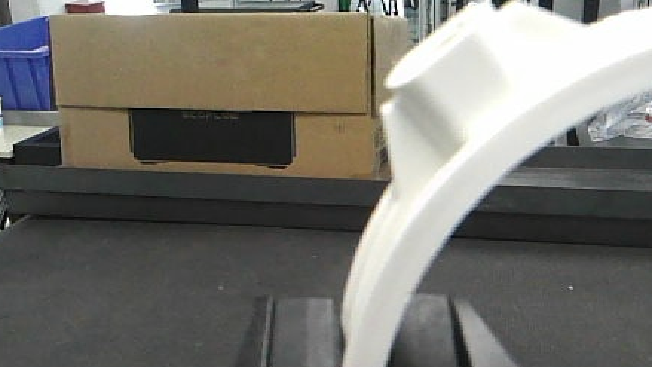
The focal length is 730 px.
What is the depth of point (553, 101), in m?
0.078
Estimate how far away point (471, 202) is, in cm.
8.4
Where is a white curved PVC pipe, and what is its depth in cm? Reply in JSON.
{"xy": [499, 82], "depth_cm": 8.3}
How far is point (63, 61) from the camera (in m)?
1.030
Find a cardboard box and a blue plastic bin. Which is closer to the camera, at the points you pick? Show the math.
Cardboard box: pixel (272, 94), depth ≈ 98.0 cm
Blue plastic bin: pixel (5, 63), depth ≈ 167.3 cm
Compare the depths: 98.0 < 167.3
Closer: cardboard box
